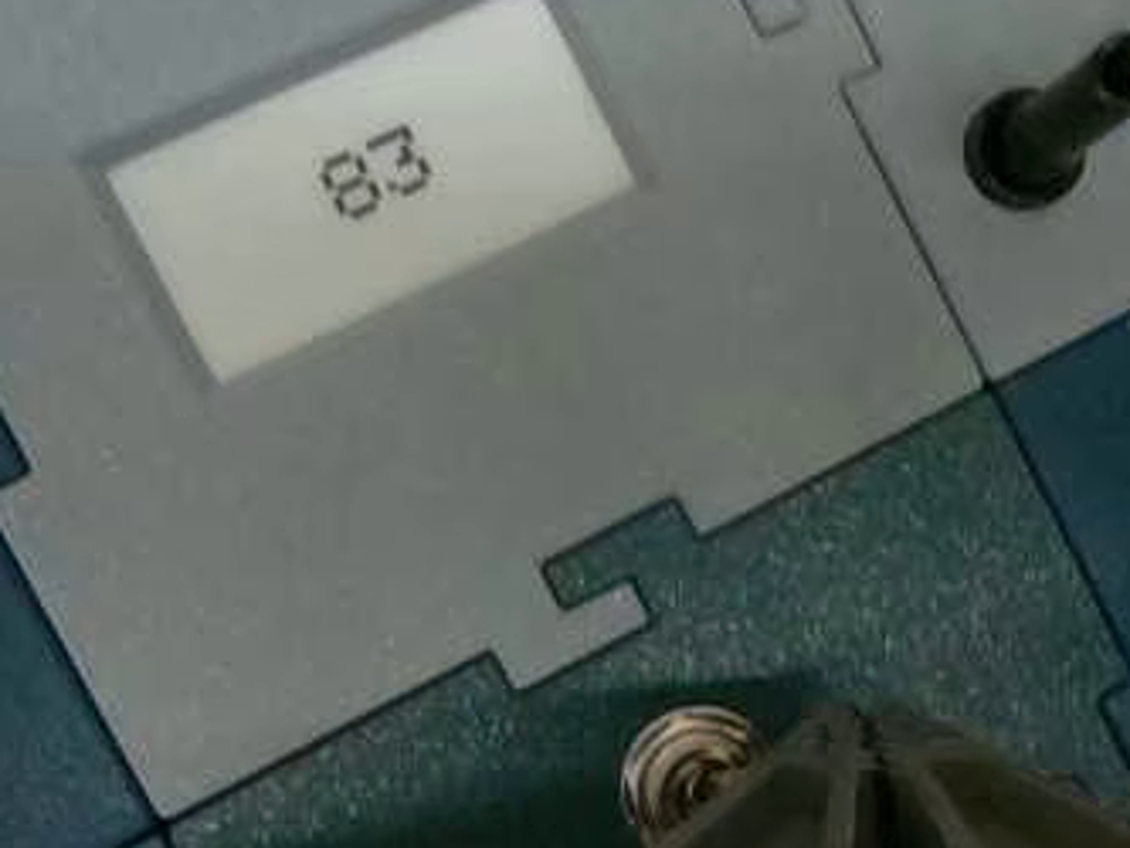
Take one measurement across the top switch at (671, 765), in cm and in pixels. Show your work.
Real span: about 1.6 cm
Endpoints: (625, 806), (738, 709)
Apparent span = sqrt((738 - 625)^2 + (806 - 709)^2) = 149 px
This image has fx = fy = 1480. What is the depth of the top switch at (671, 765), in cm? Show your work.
Depth = focal length * real span / apparent span = 1480 * 1.6 / 149 = 15.9 cm
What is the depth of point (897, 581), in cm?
16.3
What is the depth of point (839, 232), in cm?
16.3
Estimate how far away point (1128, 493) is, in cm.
16.8
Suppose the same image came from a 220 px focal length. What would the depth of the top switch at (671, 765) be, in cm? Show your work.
Depth = focal length * real span / apparent span = 220 * 1.6 / 149 = 2.4 cm
